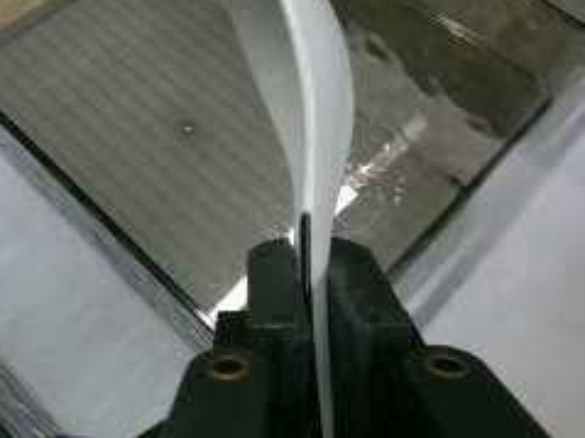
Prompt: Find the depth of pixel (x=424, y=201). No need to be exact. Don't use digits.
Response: Ten inches

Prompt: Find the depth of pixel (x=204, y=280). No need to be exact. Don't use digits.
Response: Nine inches

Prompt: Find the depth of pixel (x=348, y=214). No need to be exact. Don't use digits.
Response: Ten inches

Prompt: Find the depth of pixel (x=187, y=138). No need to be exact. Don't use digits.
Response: Eleven inches

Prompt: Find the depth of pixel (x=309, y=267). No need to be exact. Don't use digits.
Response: Four inches

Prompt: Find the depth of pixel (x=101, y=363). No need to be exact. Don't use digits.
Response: Nine inches

